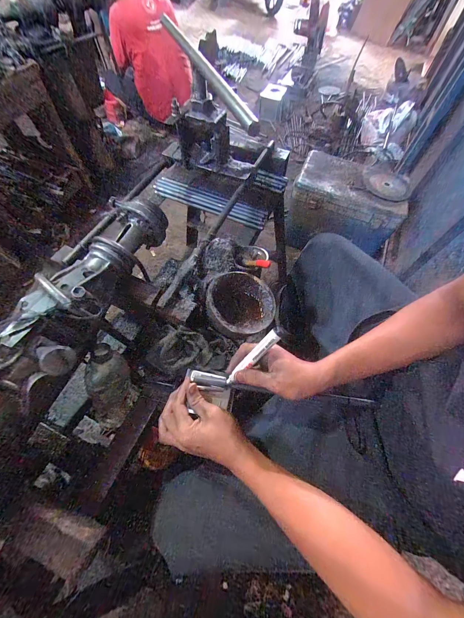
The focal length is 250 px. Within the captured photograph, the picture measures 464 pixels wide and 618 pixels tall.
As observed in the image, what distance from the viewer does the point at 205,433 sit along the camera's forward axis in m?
0.344

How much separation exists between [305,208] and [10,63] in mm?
1419

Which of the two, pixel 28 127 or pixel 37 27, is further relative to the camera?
pixel 28 127

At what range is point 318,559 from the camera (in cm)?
27.8

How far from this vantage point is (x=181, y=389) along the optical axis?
391 mm

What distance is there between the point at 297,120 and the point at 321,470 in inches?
99.61

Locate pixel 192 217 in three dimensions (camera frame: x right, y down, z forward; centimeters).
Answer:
(-16.1, -38.0, 101.6)

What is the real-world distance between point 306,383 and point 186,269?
0.907 feet

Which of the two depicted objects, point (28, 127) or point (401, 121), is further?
point (401, 121)

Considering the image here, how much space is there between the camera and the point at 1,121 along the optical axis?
125.6cm

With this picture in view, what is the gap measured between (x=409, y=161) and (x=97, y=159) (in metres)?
1.869

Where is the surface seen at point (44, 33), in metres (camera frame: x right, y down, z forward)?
(-0.850, -1.249, 1.117)

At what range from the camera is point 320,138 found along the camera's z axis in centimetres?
178.1

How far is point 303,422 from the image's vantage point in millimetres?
413

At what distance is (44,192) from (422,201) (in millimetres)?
1794

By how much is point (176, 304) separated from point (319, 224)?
999 millimetres

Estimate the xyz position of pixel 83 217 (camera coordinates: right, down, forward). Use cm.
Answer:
(-83.2, -51.9, 140.5)

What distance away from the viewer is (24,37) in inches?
42.63

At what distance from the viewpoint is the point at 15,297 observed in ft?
4.114

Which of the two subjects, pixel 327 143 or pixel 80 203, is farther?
pixel 327 143

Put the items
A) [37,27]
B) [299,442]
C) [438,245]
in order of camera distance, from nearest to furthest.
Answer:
[299,442], [438,245], [37,27]

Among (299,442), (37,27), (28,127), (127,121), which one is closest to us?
(299,442)

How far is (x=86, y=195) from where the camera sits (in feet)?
4.616
